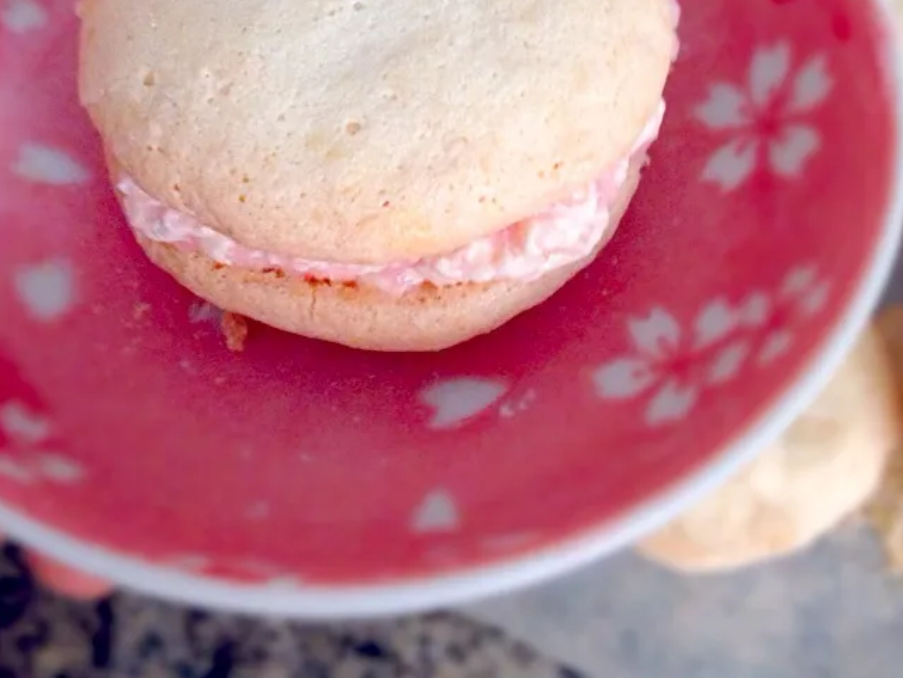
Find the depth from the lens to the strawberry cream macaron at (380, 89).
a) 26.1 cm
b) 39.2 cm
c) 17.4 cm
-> c
